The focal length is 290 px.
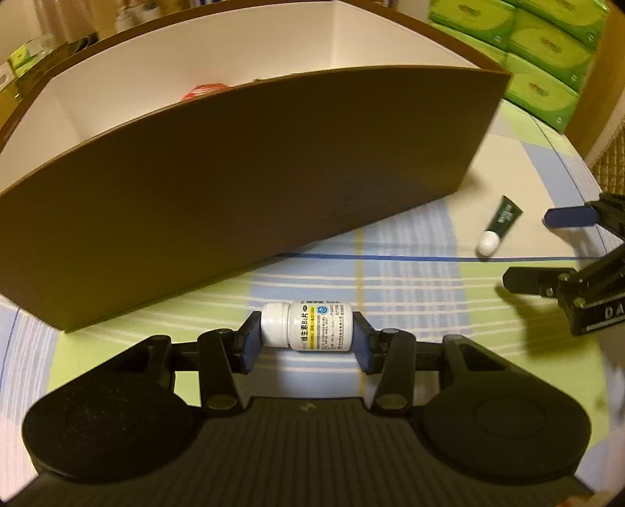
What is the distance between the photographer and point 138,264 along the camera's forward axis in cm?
13.4

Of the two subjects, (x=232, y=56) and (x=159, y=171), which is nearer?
(x=159, y=171)

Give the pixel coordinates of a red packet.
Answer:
(203, 89)

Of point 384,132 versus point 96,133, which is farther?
point 96,133

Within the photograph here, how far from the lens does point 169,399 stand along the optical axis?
2.18 inches

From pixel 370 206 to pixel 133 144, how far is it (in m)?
0.143

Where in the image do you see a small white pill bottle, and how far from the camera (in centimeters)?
(309,325), 13.6 centimeters

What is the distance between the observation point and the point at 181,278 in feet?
0.526

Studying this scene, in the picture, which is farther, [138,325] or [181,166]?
[138,325]

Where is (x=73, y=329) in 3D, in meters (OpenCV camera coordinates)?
(-0.169, 0.060, 0.153)

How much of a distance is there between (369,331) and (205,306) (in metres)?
0.104

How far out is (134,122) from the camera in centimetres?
7.8

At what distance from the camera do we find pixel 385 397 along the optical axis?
2.37 inches

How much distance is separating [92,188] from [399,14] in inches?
10.41

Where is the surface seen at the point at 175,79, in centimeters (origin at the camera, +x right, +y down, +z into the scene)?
(-14.8, -18.8, 26.3)

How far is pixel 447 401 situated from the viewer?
54mm

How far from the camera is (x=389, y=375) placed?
0.071 metres

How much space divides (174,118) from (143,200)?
3.9 cm

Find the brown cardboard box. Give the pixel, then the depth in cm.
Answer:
[242, 187], 12.5 cm

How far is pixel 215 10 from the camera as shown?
216 mm
